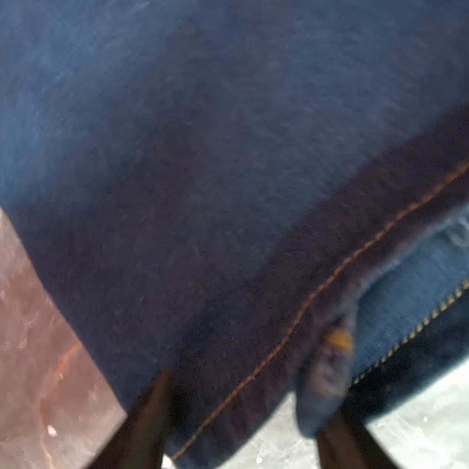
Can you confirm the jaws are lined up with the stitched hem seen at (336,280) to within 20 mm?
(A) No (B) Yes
(A) No
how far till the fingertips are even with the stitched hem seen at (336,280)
0.7 cm
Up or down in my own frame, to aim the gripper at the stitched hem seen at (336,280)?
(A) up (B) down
(A) up
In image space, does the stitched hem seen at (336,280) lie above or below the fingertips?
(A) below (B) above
(B) above
